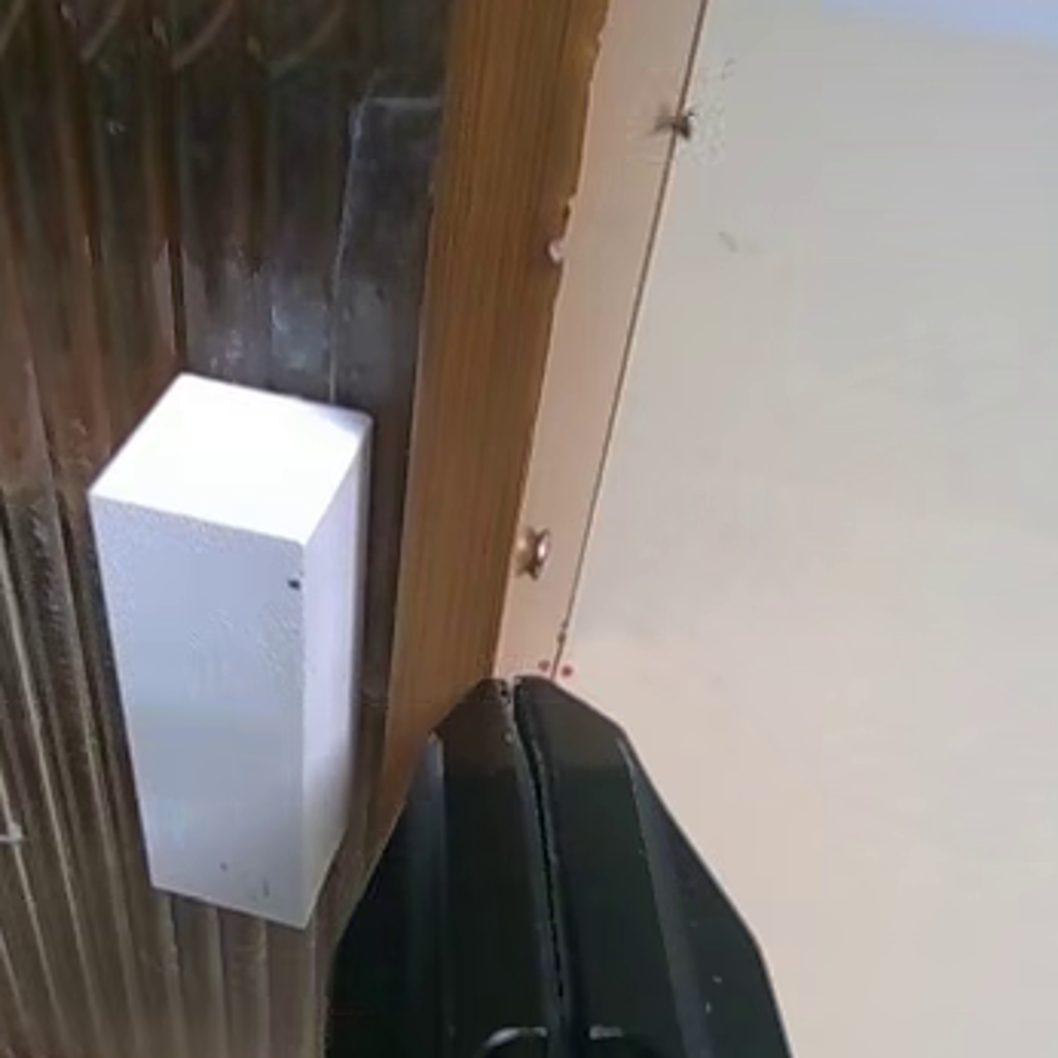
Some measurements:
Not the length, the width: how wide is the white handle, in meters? 0.020
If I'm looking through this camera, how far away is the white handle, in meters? 0.091
